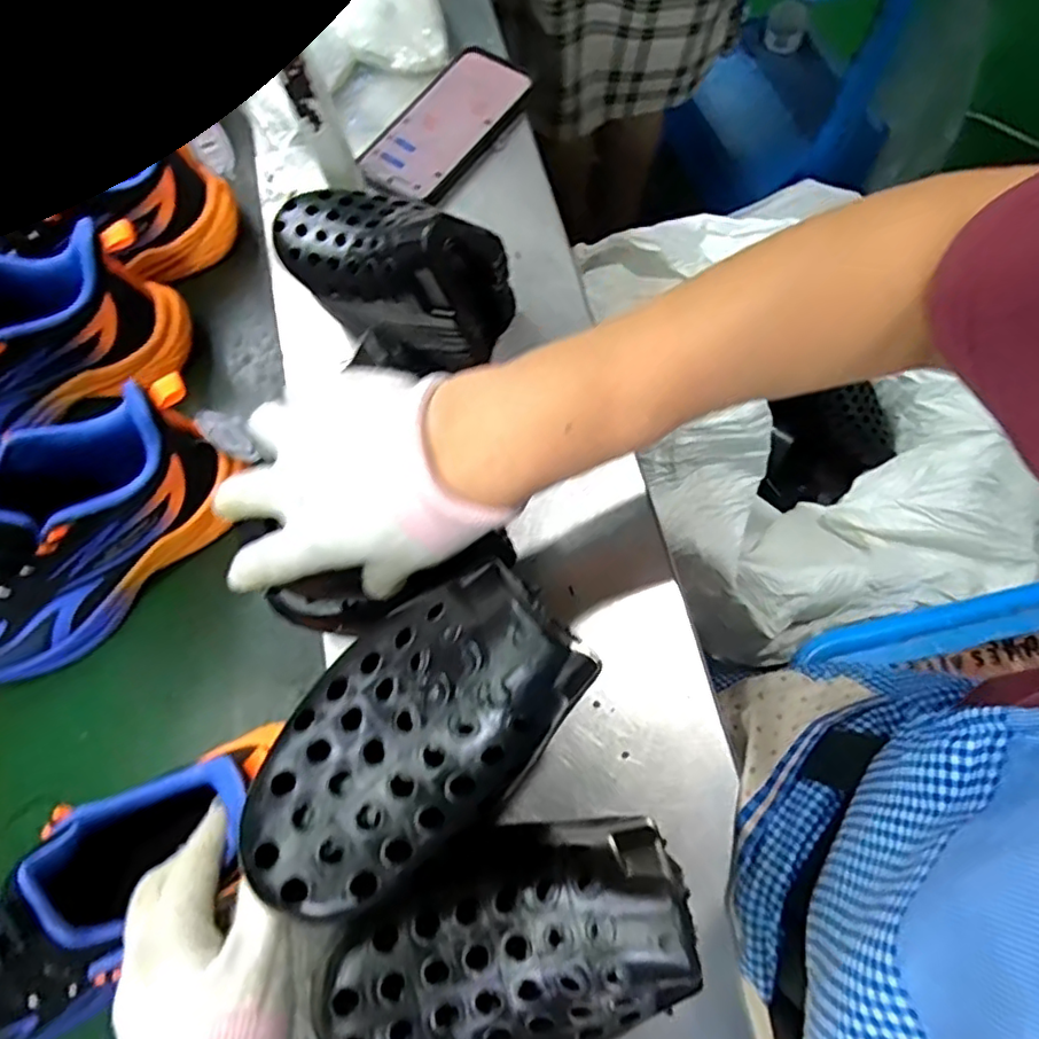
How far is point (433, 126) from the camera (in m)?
0.558
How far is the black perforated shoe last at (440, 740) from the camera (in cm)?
23.4
